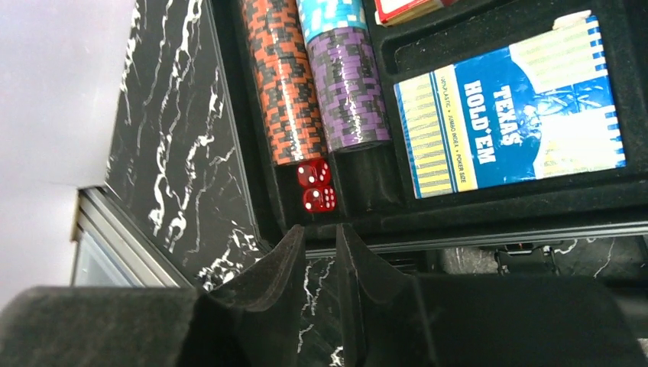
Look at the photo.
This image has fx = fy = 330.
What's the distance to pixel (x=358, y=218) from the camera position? About 20.4 cm.
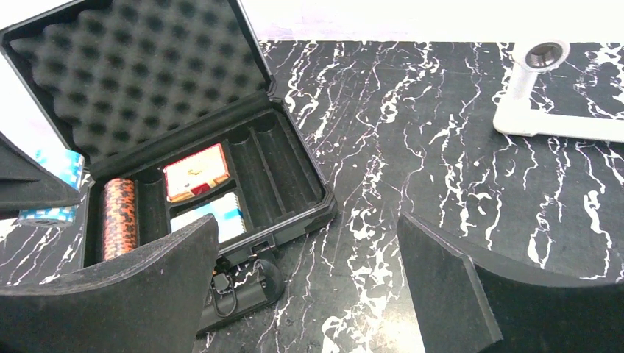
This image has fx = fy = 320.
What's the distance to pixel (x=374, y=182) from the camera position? About 42.4 cm.
